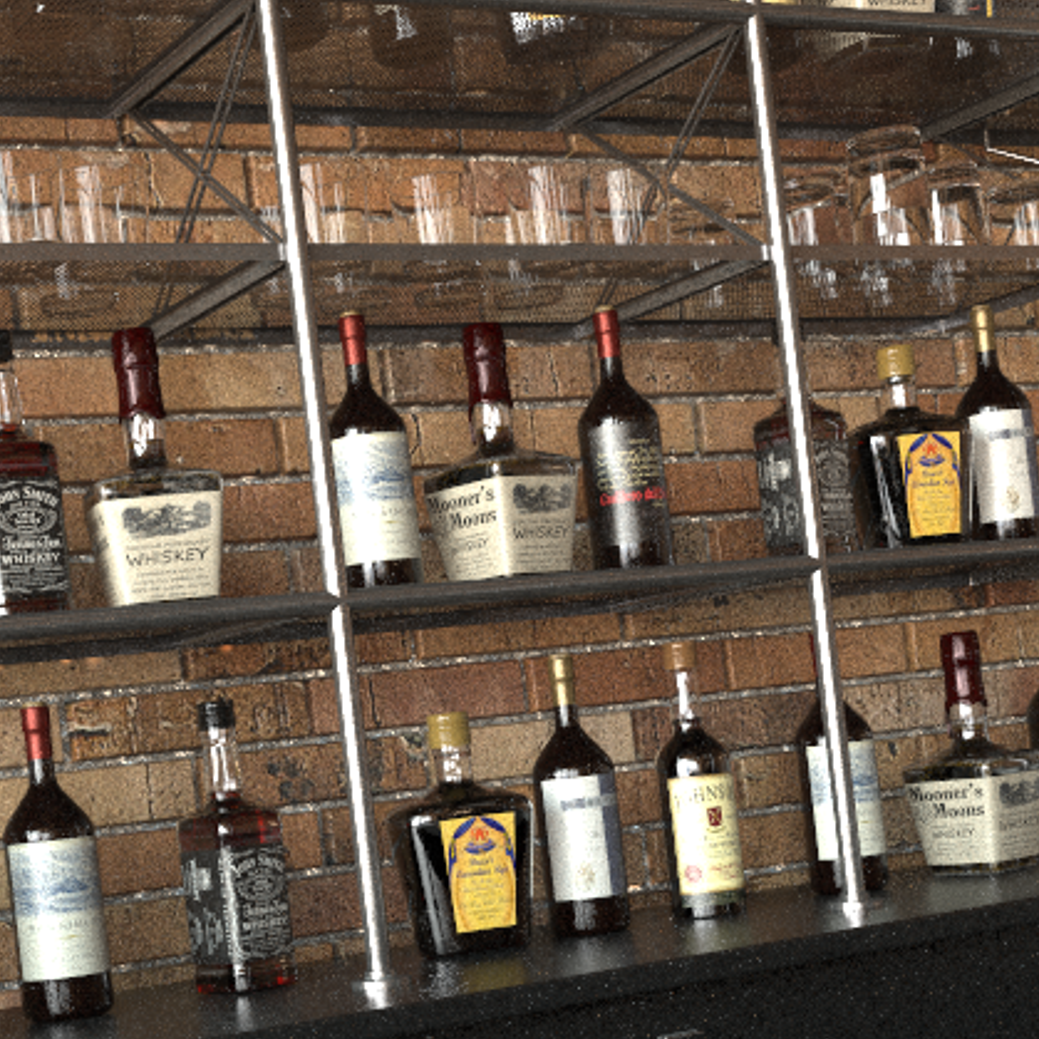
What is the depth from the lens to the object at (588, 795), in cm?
232.8
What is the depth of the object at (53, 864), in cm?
206.6
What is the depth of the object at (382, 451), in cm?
223.2
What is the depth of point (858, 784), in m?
2.430
